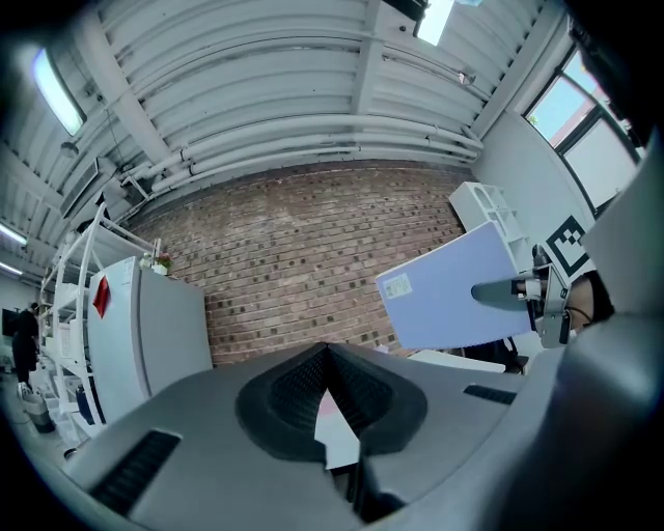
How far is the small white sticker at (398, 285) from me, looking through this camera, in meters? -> About 0.307 meters
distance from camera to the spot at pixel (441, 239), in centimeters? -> About 123.6 centimeters
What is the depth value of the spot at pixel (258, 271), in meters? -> About 1.014 meters
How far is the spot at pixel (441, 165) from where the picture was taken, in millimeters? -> About 1634 millimeters
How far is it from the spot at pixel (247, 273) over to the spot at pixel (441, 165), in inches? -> About 101.1 inches
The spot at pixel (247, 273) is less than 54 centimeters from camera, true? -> No
